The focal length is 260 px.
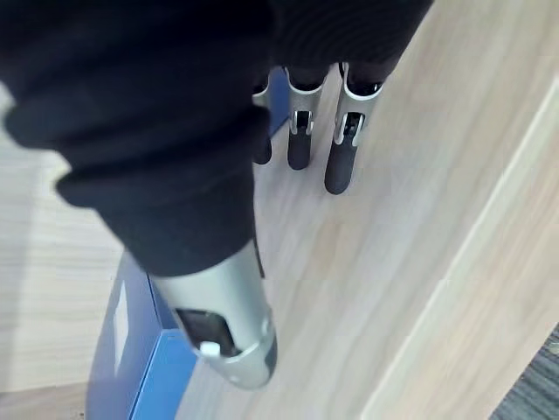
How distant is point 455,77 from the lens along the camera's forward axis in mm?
116

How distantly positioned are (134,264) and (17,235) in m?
0.155

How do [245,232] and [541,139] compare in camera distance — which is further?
[541,139]

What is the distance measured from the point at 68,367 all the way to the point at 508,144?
57.7 cm

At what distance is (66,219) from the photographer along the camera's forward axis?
13.44 inches

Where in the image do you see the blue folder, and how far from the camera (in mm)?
(144, 351), 217 mm

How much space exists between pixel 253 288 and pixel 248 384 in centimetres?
3.8

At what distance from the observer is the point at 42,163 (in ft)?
1.011

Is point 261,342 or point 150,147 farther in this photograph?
point 261,342

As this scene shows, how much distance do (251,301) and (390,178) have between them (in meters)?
0.099

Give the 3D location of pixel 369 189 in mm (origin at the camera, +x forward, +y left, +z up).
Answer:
(138, -51, 16)

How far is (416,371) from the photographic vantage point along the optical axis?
0.120 meters

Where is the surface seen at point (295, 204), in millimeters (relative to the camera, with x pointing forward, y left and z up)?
(166, -15, 10)

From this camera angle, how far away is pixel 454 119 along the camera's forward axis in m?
0.118

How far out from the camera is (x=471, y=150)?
114 mm

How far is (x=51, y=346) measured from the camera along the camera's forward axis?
0.391m

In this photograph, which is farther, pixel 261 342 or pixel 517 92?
pixel 517 92

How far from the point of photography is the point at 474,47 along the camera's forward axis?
11.0 cm
